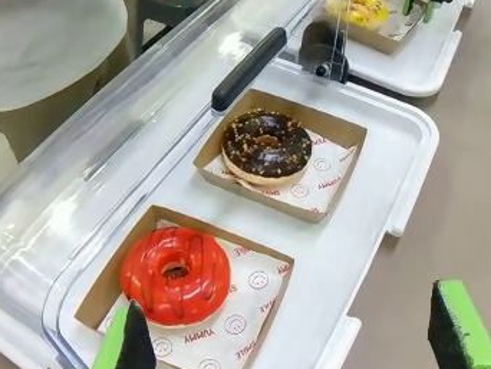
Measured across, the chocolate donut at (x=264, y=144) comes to 90 millimeters.
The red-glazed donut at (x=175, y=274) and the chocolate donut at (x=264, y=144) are 166 millimeters apart.
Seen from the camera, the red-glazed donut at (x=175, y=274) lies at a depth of 426 millimeters.
